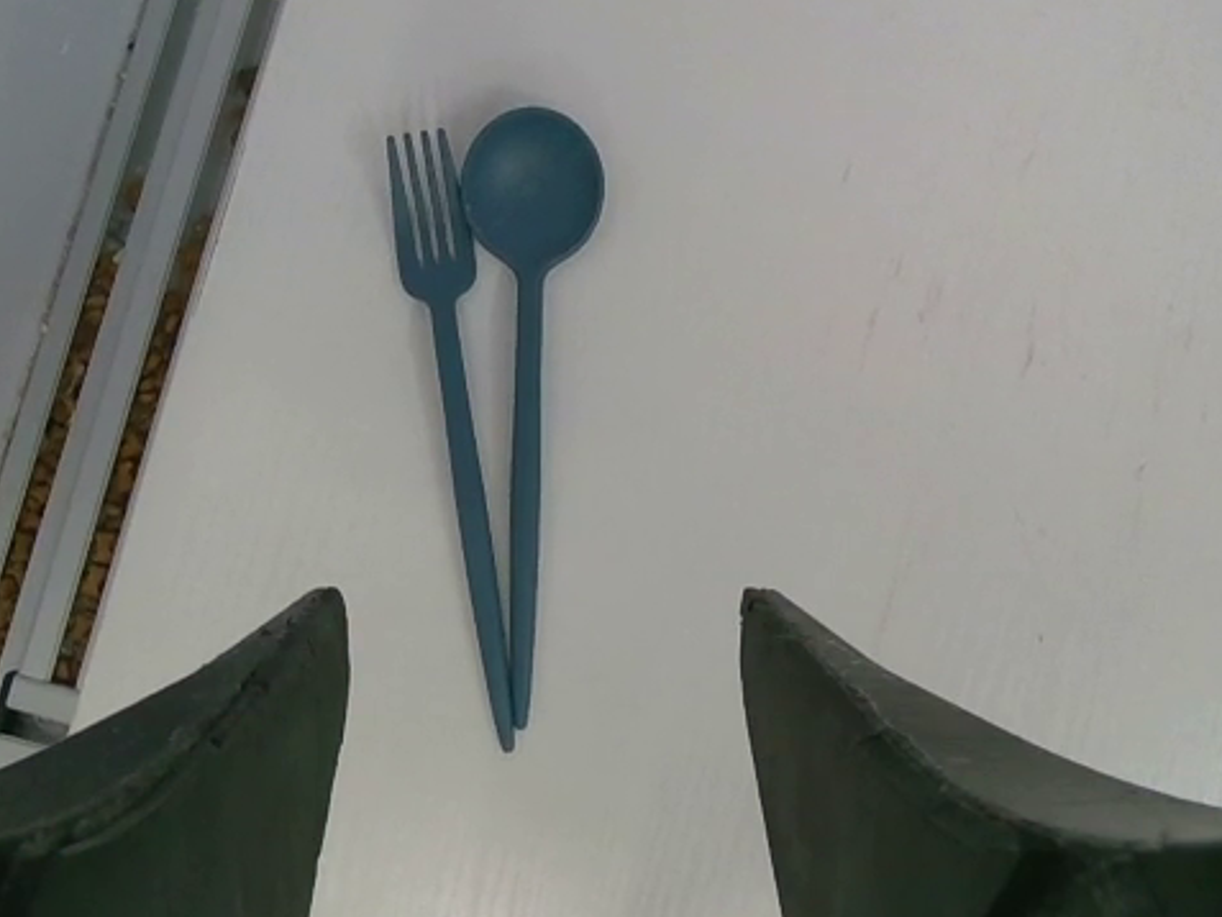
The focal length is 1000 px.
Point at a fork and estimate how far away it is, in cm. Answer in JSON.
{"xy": [431, 226], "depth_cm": 29.5}
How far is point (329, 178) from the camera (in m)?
0.302
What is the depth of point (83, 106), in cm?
33.4
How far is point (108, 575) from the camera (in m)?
0.304
